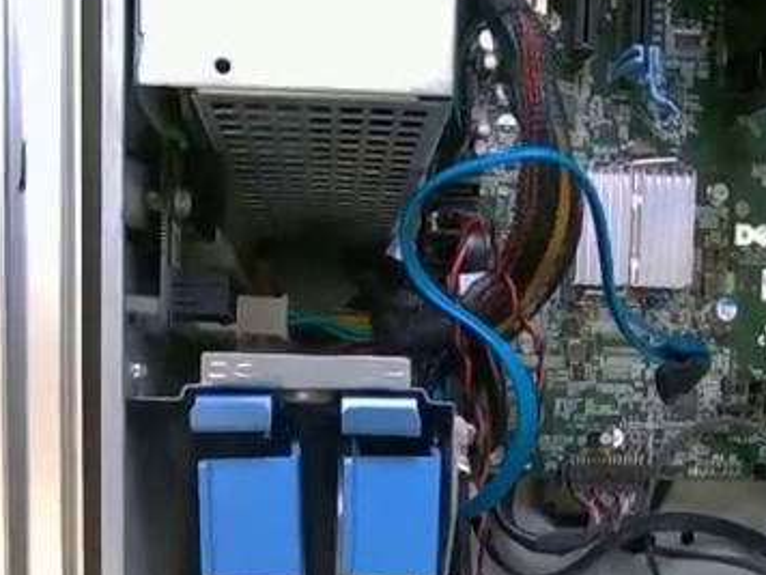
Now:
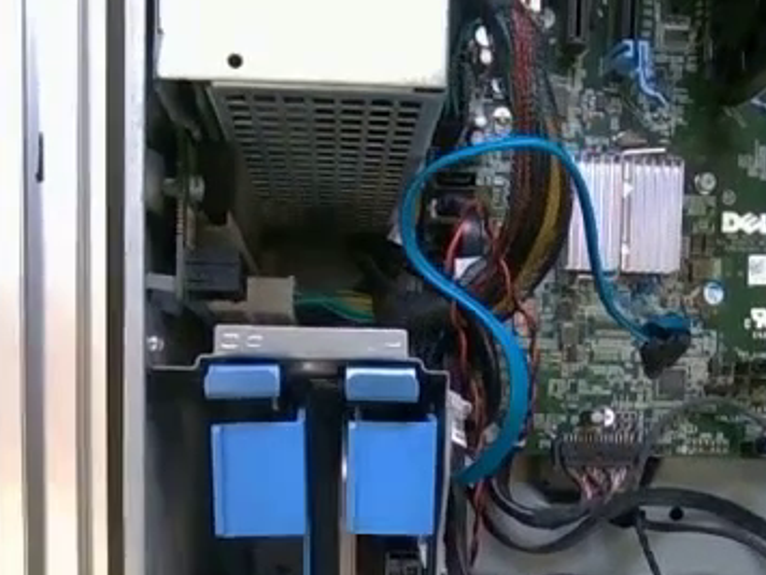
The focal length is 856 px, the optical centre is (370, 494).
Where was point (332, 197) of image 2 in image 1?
[328, 209]
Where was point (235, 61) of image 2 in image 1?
[223, 66]
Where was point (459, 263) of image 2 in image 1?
[463, 280]
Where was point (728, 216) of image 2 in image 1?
[741, 228]
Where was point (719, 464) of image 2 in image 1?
[732, 486]
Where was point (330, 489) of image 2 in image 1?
[326, 524]
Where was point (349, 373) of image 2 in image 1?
[346, 404]
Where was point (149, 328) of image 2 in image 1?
[131, 354]
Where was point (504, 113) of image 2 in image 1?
[509, 120]
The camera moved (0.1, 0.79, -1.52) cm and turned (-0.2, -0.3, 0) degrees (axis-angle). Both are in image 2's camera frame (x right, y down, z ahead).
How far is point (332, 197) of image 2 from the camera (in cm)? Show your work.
Match in image 1: (328, 209)
Lens distortion: small
With the camera's turn undone = (328, 209) rotated by (0.2, 0.3, 0) degrees = (332, 206)
Disparity in y = 206 - 197 = 9 px, too small to triangulate
Estimated depth: about 26.8 cm
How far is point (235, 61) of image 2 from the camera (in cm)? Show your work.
Match in image 1: (223, 66)
Lens distortion: small
With the camera's turn undone = (223, 66) rotated by (0.2, 0.3, 0) degrees = (227, 63)
Disparity in x = 227 - 235 = -8 px, too small to triangulate
Estimated depth: about 17.9 cm
